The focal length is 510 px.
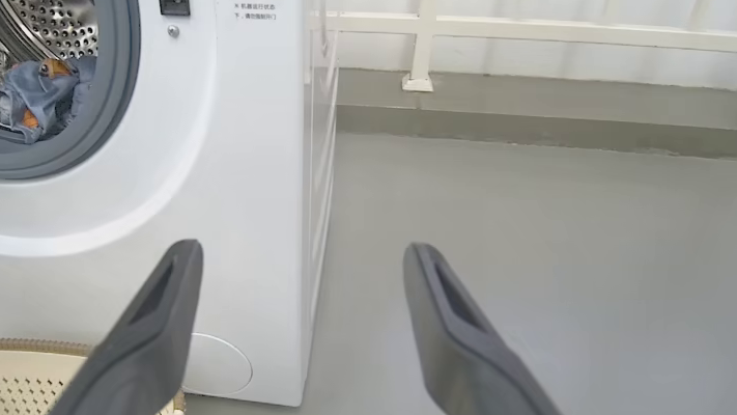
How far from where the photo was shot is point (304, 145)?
0.369 metres

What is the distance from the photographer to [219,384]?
1.701ft

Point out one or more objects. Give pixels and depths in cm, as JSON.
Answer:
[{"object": "white railing", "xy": [608, 34], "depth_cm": 103.6}]

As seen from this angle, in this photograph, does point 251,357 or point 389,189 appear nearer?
point 251,357

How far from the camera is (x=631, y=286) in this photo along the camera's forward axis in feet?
2.473

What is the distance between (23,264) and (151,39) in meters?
0.263

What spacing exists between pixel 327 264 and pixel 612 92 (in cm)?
75.4

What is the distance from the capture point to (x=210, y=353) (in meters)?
0.492

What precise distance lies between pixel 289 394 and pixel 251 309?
12.2 centimetres

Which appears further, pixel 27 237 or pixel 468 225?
pixel 468 225

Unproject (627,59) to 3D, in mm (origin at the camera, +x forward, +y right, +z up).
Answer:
(1141, 544, 315)

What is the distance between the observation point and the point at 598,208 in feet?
2.947

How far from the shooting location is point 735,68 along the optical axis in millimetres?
1160

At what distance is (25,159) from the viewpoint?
39.3 centimetres

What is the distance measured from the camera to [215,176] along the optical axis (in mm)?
376

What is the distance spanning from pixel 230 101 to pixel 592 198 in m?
0.748

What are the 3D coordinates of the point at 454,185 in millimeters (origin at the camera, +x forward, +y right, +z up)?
(925, 149, 40)

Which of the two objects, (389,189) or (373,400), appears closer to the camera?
(373,400)
